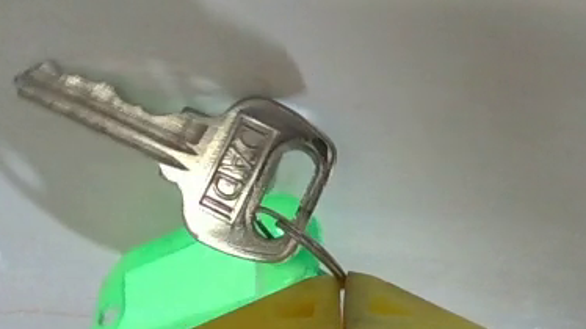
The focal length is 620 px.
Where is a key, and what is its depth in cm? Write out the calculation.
Position in the image: (223, 157)
Edges: (19, 75), (313, 205)
Size in the image = √((313 - 19)² + (205 - 75)²) = 321 px
True size ≈ 5.3 cm
Distance = focal length × true size / size in the image = 620 × 5.3 / 321 = 10.2 cm
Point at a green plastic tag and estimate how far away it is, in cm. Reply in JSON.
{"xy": [171, 284], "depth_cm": 11.0}
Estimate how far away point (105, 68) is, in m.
0.10
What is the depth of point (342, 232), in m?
0.11
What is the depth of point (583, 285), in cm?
11.3
